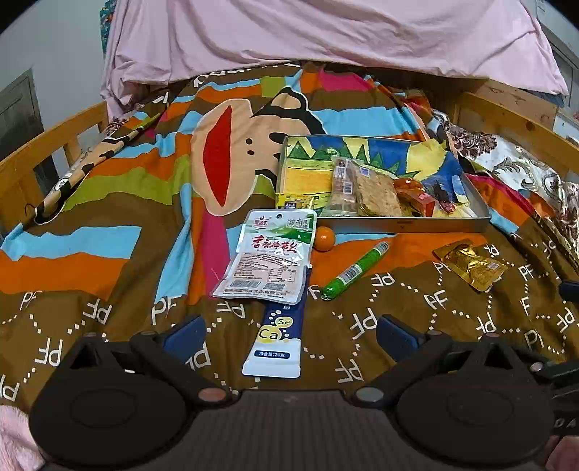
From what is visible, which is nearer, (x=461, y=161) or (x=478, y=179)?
(x=478, y=179)

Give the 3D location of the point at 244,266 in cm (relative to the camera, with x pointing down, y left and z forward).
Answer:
(1.7, 5.6, 31.7)

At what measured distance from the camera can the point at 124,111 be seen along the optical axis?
0.625 meters

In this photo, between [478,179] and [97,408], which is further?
[478,179]

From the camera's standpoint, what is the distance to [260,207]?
1.323 feet

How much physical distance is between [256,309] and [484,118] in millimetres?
796

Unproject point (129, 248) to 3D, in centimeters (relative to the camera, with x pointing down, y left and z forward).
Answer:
(-0.4, 19.6, 28.2)

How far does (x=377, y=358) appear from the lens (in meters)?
0.229

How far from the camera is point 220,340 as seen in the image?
21.9cm

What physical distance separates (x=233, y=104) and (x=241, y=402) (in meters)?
0.618

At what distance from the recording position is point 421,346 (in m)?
0.081

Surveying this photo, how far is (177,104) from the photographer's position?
0.547 metres

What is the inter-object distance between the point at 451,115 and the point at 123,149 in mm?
958

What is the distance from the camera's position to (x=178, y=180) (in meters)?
0.374

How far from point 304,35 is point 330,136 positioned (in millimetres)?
370

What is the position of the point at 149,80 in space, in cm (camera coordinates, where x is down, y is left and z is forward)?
(-51.1, 42.5, 59.9)

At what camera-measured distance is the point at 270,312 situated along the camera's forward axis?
24.9 cm

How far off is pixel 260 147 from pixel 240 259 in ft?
0.926

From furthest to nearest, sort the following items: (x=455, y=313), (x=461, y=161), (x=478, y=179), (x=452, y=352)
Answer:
(x=461, y=161) > (x=478, y=179) > (x=455, y=313) > (x=452, y=352)

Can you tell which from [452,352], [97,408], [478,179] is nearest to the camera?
[97,408]

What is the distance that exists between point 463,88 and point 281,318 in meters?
0.872

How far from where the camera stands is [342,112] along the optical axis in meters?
0.565

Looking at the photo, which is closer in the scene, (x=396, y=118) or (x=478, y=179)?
(x=478, y=179)
